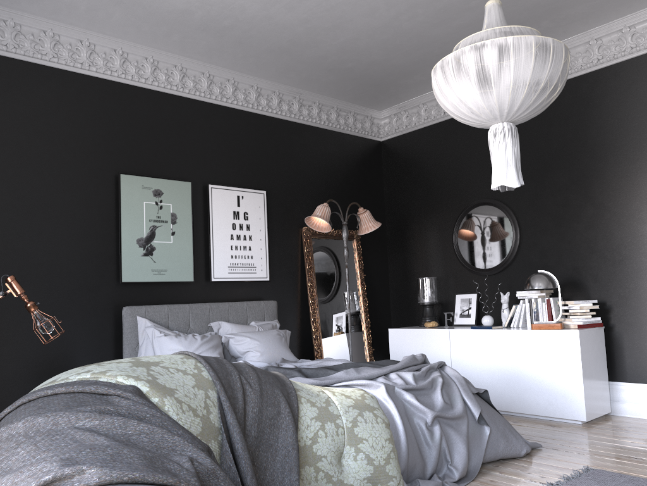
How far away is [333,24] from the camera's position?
213 inches

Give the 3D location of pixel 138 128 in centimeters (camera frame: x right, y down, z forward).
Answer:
(-187, -127, 566)

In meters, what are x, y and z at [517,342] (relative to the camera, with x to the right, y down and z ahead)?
(1.98, 0.89, 5.72)

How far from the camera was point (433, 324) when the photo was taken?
268 inches

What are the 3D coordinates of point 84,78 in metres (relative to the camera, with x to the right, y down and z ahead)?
(-2.29, -1.68, 5.35)

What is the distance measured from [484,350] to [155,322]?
3421 mm

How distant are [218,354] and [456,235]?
11.2ft

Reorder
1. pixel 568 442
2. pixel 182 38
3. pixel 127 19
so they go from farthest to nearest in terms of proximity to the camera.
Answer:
pixel 182 38, pixel 127 19, pixel 568 442

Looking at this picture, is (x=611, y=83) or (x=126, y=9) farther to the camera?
(x=611, y=83)

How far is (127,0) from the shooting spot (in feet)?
15.8

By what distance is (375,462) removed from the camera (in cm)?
171

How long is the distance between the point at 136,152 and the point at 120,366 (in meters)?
4.80

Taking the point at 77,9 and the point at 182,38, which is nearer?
the point at 77,9

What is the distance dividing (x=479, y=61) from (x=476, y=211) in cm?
401

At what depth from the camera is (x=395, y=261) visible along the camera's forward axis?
25.7 ft

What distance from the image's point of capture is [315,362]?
4948 mm

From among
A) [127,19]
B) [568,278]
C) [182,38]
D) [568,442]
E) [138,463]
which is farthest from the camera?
[568,278]

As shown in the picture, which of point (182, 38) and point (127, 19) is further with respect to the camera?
point (182, 38)

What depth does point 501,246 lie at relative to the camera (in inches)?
258

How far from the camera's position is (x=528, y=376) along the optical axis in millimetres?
5614

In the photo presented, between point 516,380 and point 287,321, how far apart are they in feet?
8.63

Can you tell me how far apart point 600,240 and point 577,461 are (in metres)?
2.52

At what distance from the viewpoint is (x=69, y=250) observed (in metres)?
5.12
